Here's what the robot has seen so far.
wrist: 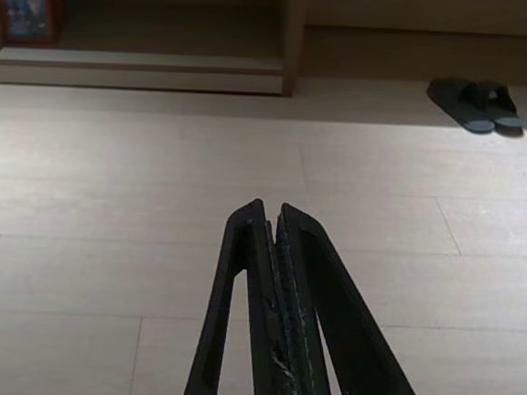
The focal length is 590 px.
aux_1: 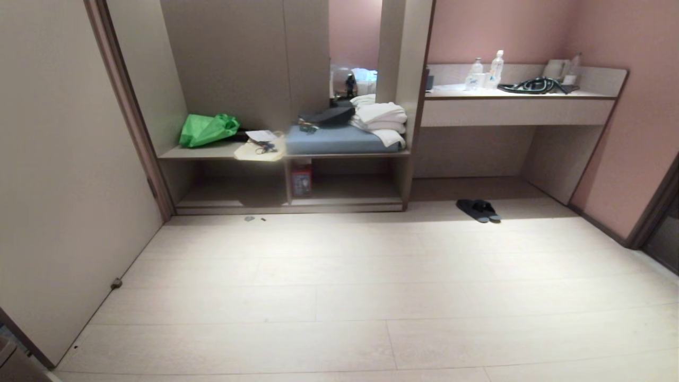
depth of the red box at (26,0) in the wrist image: 1.58 m
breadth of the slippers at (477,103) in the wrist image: 0.22 m
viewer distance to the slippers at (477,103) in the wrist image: 1.61 m
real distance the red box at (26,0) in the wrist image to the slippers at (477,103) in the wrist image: 1.25 m
